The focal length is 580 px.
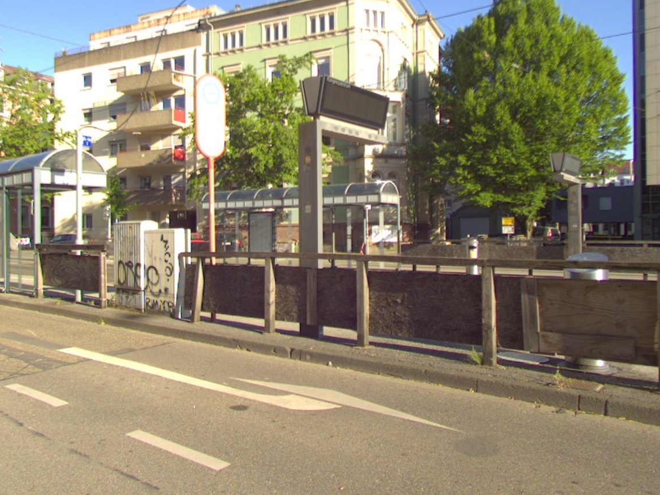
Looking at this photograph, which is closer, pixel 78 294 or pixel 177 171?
pixel 78 294

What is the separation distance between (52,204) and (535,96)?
3804cm

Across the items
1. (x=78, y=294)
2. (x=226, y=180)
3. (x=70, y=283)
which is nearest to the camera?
(x=70, y=283)

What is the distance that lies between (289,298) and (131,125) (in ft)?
122

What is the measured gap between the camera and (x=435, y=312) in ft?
19.9

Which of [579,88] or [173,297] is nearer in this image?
[173,297]

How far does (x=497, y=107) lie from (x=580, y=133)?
14.7 feet

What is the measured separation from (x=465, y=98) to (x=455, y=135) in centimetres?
273

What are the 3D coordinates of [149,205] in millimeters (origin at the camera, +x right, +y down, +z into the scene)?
(-12909, -2893, 39910)

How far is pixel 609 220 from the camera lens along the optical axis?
67495mm

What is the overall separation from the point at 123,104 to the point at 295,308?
4024 centimetres

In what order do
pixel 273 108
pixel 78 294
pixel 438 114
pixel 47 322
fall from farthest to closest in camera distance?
1. pixel 438 114
2. pixel 273 108
3. pixel 78 294
4. pixel 47 322

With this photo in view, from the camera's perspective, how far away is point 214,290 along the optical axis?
26.7 ft

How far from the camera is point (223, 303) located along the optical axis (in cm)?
795

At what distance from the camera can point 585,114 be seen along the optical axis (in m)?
30.9

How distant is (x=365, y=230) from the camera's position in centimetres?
2048

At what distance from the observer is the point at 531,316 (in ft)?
18.2

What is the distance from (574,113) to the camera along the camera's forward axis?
29105mm

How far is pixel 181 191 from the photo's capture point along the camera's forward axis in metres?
40.1

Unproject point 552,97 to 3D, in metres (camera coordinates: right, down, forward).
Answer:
(10.56, -7.04, 28.54)

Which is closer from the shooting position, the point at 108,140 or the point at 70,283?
the point at 70,283

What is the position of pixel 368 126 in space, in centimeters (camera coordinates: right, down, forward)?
(53, -166, 815)

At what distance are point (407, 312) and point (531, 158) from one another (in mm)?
26025
